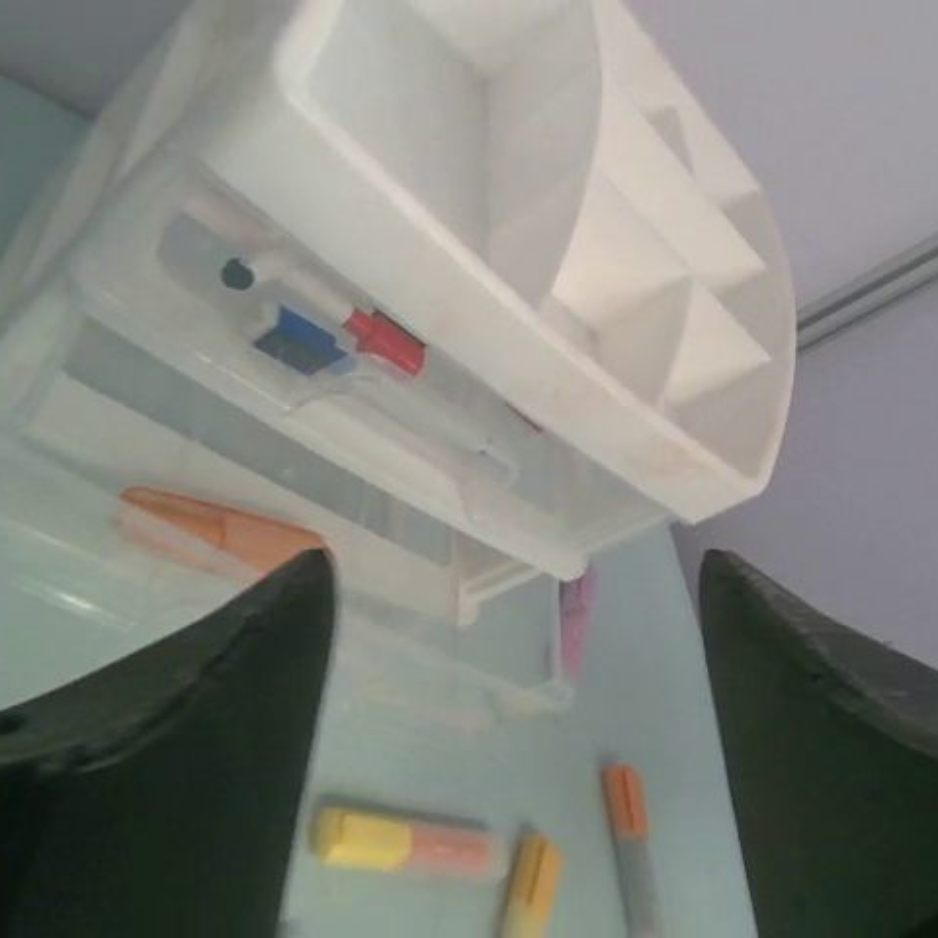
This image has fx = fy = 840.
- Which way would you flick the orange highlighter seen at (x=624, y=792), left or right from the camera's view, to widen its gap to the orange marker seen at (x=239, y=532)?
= right
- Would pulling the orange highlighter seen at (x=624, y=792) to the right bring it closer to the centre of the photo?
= no
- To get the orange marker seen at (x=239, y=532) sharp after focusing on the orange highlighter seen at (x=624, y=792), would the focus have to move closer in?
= yes
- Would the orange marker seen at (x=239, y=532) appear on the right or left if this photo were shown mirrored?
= right
